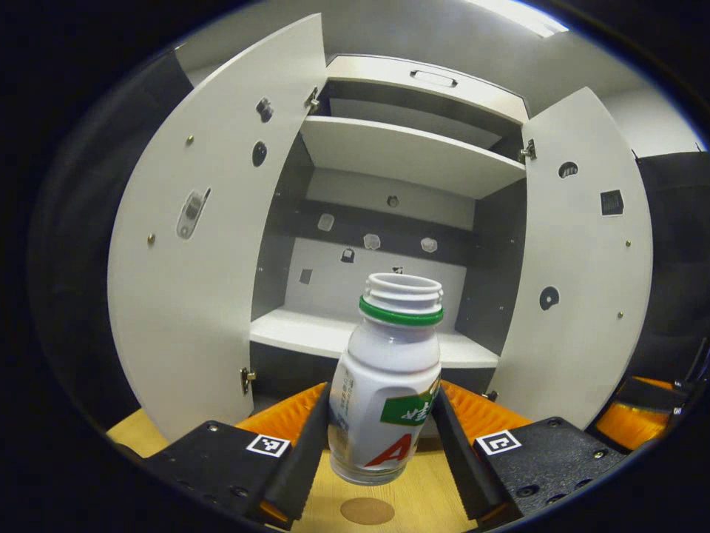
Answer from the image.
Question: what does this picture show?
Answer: a gripper holding up a white plastic bottle in front of an open, empty cabinet.

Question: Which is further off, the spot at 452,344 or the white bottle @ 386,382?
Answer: spot at 452,344

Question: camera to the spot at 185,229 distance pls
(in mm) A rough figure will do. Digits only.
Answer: 174

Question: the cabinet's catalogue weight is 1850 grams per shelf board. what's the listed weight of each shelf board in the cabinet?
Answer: 1850 grams

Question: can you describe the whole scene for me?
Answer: a gripper with black and orange fingers is holding an open white bottle with a green ring around its neck. behind it is a white and grey cabinet with both doors swung open and its shelves empty, with small stickers on the doors and back panel. a light wood surface is visible at the bottom.

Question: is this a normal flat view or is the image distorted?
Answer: it's a strongly curved fisheye view with dark edges around it.

